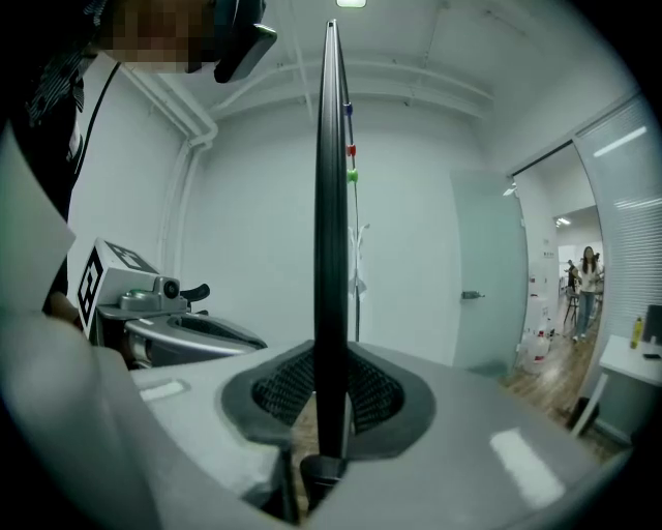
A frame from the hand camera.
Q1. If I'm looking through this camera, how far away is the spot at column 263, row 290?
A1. 1.45 m.

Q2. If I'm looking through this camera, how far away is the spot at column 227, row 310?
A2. 1.47 m.

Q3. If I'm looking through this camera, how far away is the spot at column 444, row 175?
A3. 1.36 m.

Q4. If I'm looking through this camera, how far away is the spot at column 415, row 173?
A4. 1.39 m.

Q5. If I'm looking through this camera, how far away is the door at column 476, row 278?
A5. 1.27 m.

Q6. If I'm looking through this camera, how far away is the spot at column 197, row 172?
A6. 1.42 m.

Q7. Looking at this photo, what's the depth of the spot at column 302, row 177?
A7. The depth is 1.46 m.

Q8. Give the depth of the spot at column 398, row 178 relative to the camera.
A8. 1.40 m.

